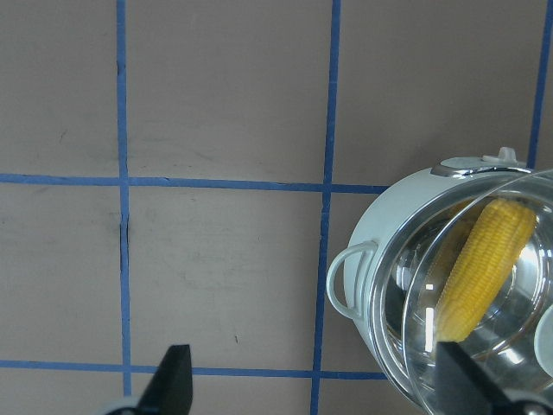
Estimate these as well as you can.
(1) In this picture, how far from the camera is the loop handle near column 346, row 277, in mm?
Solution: 432
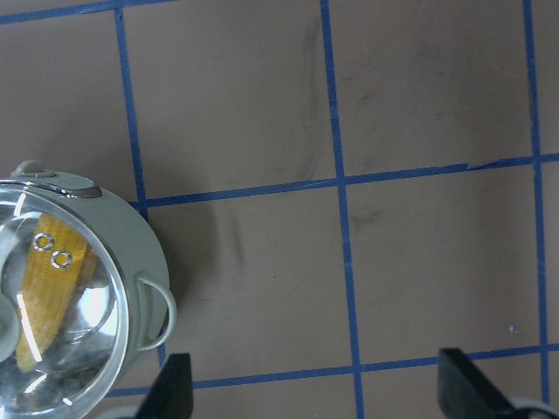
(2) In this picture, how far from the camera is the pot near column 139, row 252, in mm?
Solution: 411
